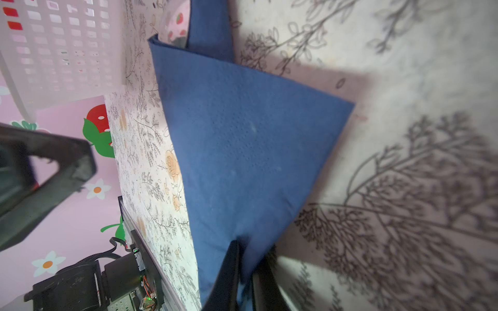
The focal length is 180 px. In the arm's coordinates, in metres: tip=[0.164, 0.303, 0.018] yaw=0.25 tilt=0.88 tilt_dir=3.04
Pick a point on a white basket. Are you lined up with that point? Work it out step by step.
White basket: at (53, 58)
Going straight down, the gripper lands at: (254, 245)
Gap right in the image ≈ -0.224 m
Gap up in the image ≈ 0.122 m
Image right, in the arm's axes = (cos(yaw), sin(yaw)) = (cos(0.25), sin(0.25)) = (0.969, 0.247)
Image up, in the arm's axes = (-sin(yaw), cos(yaw)) = (-0.247, 0.969)
Move = gap right * image right + gap up * image up = -0.224 * (0.969, 0.247) + 0.122 * (-0.247, 0.969) = (-0.247, 0.063) m
New position = tip + move = (0.164, 0.303) + (-0.247, 0.063) = (-0.083, 0.366) m
Distance to move = sqrt((-0.247)^2 + 0.063^2) = 0.255 m
Lined up (within 0.02 m)? 0.255 >= 0.02, so no
